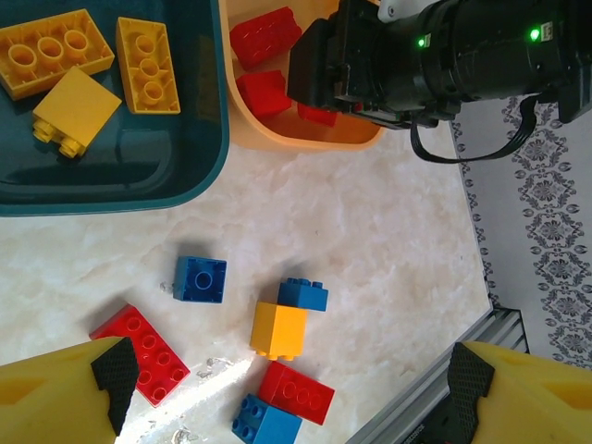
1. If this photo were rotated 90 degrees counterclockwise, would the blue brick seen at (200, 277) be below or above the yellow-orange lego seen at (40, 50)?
Above
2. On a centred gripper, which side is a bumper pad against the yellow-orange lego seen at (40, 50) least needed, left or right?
Right
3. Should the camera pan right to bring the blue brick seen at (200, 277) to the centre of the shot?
No
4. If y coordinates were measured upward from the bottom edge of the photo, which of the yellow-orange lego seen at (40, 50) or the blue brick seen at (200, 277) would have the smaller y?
The blue brick
